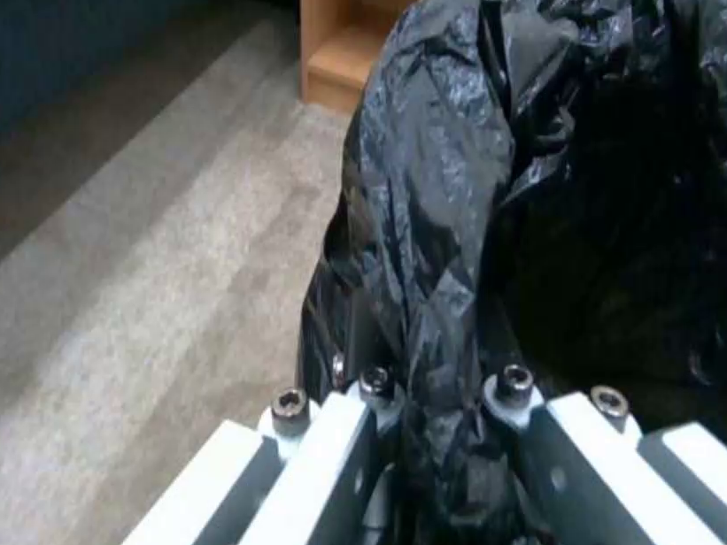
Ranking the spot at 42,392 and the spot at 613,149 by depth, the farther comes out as the spot at 42,392.
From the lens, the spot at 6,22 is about 43.1 cm away.
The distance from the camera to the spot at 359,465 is 8.7 cm.
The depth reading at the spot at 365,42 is 93.5 cm.
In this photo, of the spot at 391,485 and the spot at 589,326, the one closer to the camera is the spot at 391,485.
